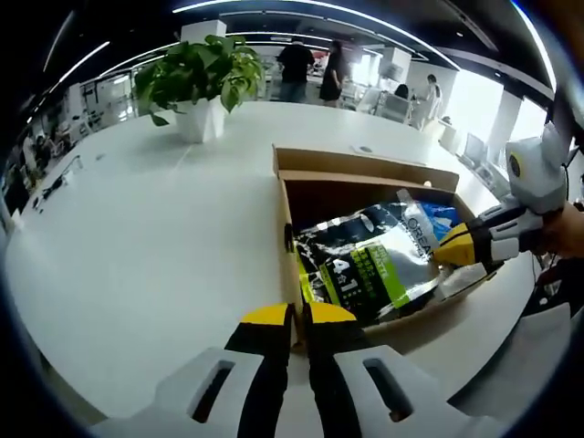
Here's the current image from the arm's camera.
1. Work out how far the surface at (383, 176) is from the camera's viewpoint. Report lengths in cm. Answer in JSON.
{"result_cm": 38.0}
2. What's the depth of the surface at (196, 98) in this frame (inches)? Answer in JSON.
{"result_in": 13.3}
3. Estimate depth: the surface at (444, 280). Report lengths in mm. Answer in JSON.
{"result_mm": 154}
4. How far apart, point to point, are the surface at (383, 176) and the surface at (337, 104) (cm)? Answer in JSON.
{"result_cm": 255.2}
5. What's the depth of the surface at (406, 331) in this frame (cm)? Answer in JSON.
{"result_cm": 17.4}
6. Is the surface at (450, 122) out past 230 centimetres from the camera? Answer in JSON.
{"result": true}
